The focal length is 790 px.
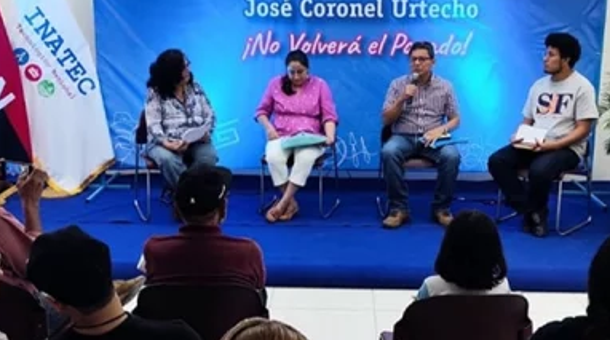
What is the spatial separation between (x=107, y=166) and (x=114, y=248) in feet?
3.69

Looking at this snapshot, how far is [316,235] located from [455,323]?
246 cm

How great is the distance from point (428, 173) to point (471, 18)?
4.05 ft

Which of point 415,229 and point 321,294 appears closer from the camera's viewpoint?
point 321,294

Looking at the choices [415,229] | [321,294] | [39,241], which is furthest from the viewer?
[415,229]

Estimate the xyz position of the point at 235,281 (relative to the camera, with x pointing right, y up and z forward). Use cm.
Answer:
(-22, -36, 257)

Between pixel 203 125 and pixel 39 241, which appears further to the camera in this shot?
pixel 203 125

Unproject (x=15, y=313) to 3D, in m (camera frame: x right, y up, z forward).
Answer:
(-0.95, -0.47, 2.61)

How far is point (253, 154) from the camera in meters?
6.00

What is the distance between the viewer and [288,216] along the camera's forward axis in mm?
5183

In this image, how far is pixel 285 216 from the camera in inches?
203

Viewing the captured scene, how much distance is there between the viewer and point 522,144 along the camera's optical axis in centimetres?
487

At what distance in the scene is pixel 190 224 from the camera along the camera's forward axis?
2.64 metres

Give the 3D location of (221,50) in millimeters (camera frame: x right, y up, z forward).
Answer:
(-615, 882, 5830)

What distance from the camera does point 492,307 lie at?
7.84 feet

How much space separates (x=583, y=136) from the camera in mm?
4850

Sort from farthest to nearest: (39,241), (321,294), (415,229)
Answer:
(415,229) → (321,294) → (39,241)

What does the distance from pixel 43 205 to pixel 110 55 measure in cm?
122

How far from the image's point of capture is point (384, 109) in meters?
5.24

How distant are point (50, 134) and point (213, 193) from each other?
3.04 metres

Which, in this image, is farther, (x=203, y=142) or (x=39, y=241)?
(x=203, y=142)

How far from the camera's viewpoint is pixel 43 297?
2781 mm

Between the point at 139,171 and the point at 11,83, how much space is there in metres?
1.27
